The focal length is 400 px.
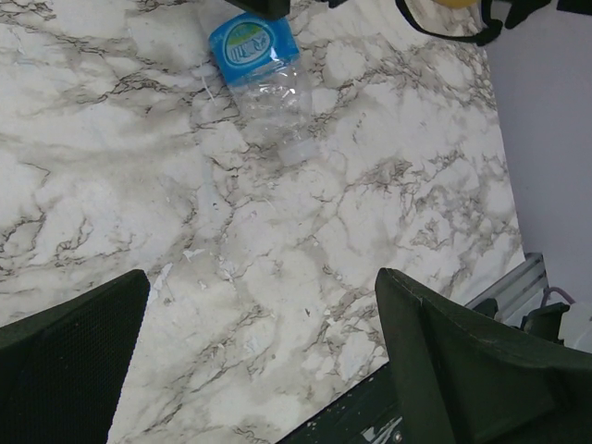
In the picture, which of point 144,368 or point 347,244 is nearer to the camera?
point 144,368

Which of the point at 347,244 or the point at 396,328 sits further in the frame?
the point at 347,244

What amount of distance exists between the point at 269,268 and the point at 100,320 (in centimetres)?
24.7

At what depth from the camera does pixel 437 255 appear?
0.533 m

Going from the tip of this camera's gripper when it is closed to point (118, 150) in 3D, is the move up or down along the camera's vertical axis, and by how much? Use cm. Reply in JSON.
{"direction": "up", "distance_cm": 7.0}

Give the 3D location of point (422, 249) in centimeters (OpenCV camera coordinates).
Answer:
(15.8, 3.4, 51.0)

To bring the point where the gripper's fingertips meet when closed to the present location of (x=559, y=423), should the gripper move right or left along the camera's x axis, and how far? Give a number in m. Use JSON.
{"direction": "right", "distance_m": 0.052}

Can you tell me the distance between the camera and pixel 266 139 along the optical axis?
36.2cm

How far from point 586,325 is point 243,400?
356 millimetres

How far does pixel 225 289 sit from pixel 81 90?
0.577 feet

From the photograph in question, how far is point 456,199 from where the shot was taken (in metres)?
0.579

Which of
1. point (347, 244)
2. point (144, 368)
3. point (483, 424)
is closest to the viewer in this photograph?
point (483, 424)

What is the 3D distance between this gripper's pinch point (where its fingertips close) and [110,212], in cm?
16.5

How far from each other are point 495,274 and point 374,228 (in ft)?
0.998

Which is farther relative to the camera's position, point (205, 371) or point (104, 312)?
point (205, 371)

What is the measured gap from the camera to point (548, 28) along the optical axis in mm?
661

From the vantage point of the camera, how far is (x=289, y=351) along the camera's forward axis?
1.168 feet

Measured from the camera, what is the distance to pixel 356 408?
40.5 centimetres

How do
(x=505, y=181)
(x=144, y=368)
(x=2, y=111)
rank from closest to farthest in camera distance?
(x=2, y=111) < (x=144, y=368) < (x=505, y=181)

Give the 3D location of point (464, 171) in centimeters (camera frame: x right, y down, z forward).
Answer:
(25.0, -7.5, 60.4)

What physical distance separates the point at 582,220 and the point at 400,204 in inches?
16.13

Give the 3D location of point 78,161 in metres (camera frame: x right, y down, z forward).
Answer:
(-0.143, -0.040, 0.256)

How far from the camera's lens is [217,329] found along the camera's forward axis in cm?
31.2

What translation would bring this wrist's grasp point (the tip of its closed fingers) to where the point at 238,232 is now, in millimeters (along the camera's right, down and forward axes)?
(-35, -11, 184)

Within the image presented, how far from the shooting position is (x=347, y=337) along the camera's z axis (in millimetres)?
406

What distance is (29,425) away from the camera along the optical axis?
74 mm

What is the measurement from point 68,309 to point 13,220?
0.173 meters
